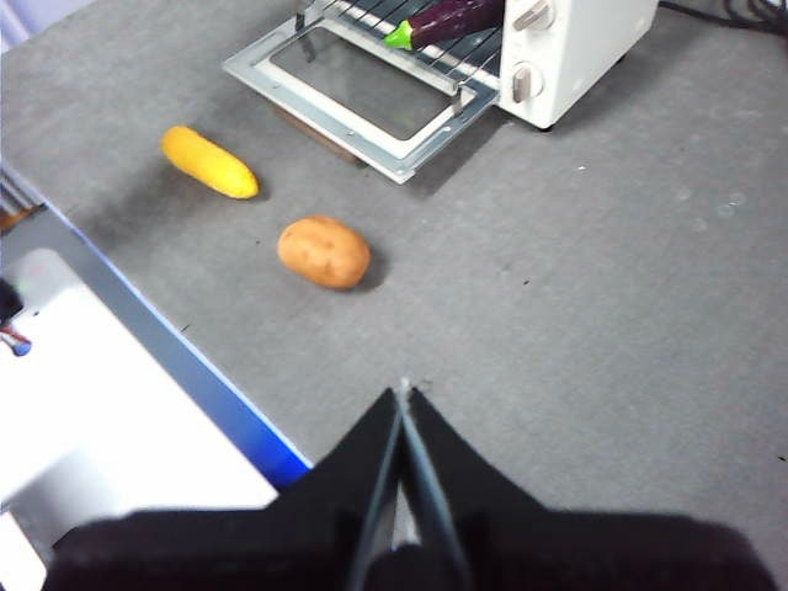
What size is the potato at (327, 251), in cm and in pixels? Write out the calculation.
Physical size ≈ 8.7 cm
Endpoints: (284, 229), (363, 271)
Size in the image = √((363 − 284)² + (271 − 229)²) = 89 px
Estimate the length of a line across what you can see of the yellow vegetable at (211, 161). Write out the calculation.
Physical size ≈ 4.1 cm
Endpoints: (200, 180), (220, 148)
Size in the image = √((220 − 200)² + (180 − 148)²) = 38 px
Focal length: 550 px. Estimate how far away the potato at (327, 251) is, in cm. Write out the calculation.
Distance = focal length × physical size ÷ size in the image = 550 × 8.7 ÷ 89 = 53.8 cm
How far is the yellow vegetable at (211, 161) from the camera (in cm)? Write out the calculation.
Distance = focal length × physical size ÷ size in the image = 550 × 4.1 ÷ 38 = 59.3 cm
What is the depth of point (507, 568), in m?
0.05
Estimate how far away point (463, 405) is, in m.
0.48
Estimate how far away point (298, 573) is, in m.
0.05
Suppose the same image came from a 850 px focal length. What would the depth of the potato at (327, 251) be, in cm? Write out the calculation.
Distance = focal length × physical size ÷ size in the image = 850 × 8.7 ÷ 89 = 83.1 cm
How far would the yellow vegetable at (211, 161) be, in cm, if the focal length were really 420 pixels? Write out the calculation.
Distance = focal length × physical size ÷ size in the image = 420 × 4.1 ÷ 38 = 45.3 cm
